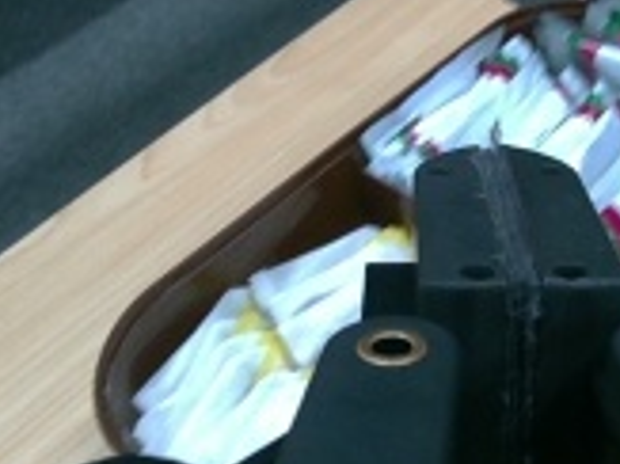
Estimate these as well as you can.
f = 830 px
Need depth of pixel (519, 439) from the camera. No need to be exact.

89 mm

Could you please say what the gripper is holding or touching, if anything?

The gripper is above the container of packets, but it isn't clear from this view whether it is holding or touching anything.

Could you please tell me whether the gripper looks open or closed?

The gripper's dark parts cover much of the lower right, but its fingertips can't be made out clearly enough to say whether it is open or closed.

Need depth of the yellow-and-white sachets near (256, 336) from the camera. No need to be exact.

288 mm

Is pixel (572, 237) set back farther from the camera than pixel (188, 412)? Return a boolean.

False

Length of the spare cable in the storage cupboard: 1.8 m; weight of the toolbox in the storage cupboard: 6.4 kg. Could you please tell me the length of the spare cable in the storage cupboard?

The spare cable in the storage cupboard is 1.8 m long.

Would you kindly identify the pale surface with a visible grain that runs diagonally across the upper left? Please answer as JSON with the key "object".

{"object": "light wooden surface"}

